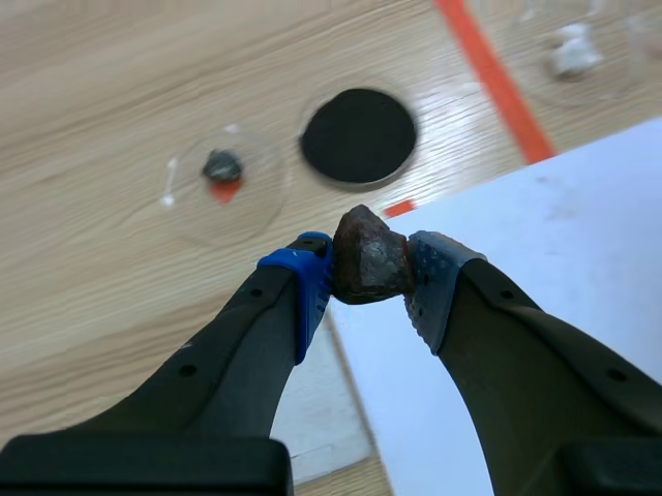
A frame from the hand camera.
Q: How far should the jaws open to grab the dark reddish-brown mineral in millimetres? Reply in plain English.
A: Close to 25mm.
Q: What's the camera's distance to the dark reddish-brown mineral in millimetres? Reply in plain English.
A: I'd estimate 127mm.
